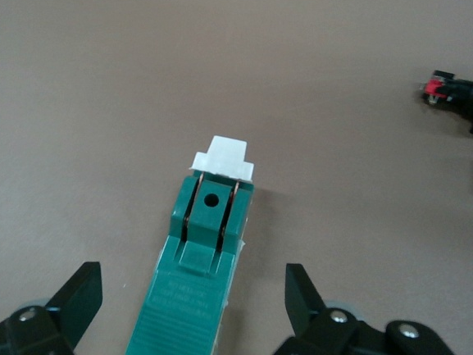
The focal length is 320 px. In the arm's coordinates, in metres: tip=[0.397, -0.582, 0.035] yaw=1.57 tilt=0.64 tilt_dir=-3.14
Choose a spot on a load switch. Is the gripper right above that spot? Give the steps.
Load switch: at (198, 282)
Spot straight below the gripper: (195, 288)
Gap right in the picture ≈ 0.002 m
Gap up in the picture ≈ 0.003 m
Picture right, in the arm's axes = (cos(yaw), sin(yaw)) = (cos(1.57), sin(1.57)) = (0.001, 1.000)
Picture up, in the arm's axes = (-sin(yaw), cos(yaw)) = (-1.000, 0.001)
Move = gap right × picture right + gap up × picture up = 0.002 × (0.001, 1.000) + 0.003 × (-1.000, 0.001) = (-0.003, 0.002) m
Goal = tip + move = (0.397, -0.582) + (-0.003, 0.002) = (0.394, -0.580) m
Distance to move = √((-0.003)² + 0.002²) = 0.004 m
Lined up (within 0.02 m)? 0.004 < 0.02, so yes
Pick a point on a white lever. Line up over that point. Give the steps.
White lever: at (223, 157)
Spot straight below the gripper: (195, 288)
Gap right in the picture ≈ 0.018 m
Gap up in the picture ≈ 0.075 m
Picture right, in the arm's axes = (cos(yaw), sin(yaw)) = (cos(1.57), sin(1.57)) = (0.001, 1.000)
Picture up, in the arm's axes = (-sin(yaw), cos(yaw)) = (-1.000, 0.001)
Move = gap right × picture right + gap up × picture up = 0.018 × (0.001, 1.000) + 0.075 × (-1.000, 0.001) = (-0.075, 0.018) m
Goal = tip + move = (0.397, -0.582) + (-0.075, 0.018) = (0.322, -0.564) m
Distance to move = √((-0.075)² + 0.018²) = 0.077 m
Lined up already (within 0.02 m)? 0.077 ≥ 0.02, so no
